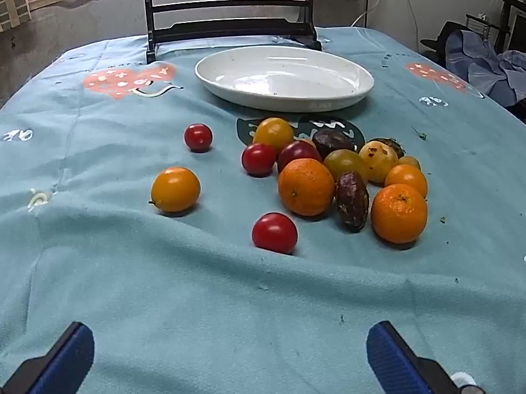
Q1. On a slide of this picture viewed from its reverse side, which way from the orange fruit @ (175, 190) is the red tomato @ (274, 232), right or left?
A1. left

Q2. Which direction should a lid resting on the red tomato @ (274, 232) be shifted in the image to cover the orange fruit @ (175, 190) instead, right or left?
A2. left

